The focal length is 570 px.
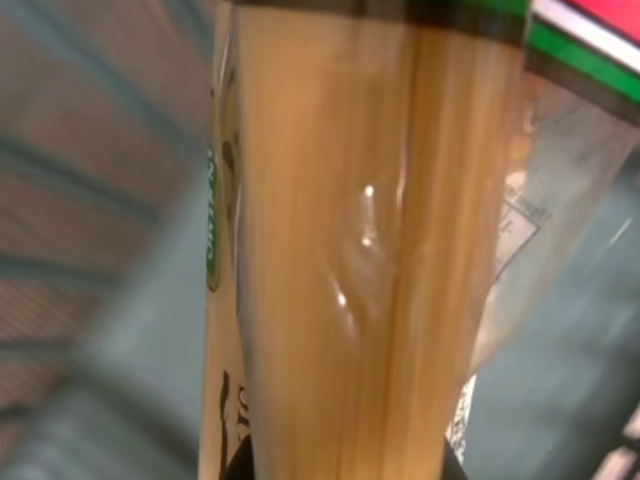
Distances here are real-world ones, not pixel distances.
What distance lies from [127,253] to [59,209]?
4.4 cm

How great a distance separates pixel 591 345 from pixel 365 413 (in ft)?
0.76

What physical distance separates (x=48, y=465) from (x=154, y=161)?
149 millimetres

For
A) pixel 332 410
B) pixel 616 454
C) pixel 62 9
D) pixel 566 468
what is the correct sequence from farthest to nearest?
pixel 566 468, pixel 616 454, pixel 62 9, pixel 332 410

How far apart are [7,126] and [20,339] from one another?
4.20 inches

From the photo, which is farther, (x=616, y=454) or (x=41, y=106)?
(x=616, y=454)

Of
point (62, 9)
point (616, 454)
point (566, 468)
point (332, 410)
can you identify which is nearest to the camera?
point (332, 410)

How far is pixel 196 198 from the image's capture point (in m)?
0.28

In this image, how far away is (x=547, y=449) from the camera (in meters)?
0.25

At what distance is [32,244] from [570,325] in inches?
9.10

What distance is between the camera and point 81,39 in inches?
7.43

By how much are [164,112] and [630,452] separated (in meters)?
0.23

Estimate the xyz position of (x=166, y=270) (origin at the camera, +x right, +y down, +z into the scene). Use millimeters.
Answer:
(-72, 15, 270)

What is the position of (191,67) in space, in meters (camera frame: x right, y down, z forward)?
(-0.054, -0.072, 0.244)

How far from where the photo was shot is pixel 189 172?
0.27 metres

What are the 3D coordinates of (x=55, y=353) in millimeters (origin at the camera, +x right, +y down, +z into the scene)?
(-122, 53, 263)

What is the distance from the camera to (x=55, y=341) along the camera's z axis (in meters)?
0.26

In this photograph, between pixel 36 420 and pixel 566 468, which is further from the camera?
pixel 36 420

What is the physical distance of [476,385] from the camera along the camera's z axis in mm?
257

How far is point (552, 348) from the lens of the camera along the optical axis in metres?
0.26

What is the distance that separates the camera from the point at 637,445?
8.42 inches

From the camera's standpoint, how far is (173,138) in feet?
0.86

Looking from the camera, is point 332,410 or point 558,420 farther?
point 558,420
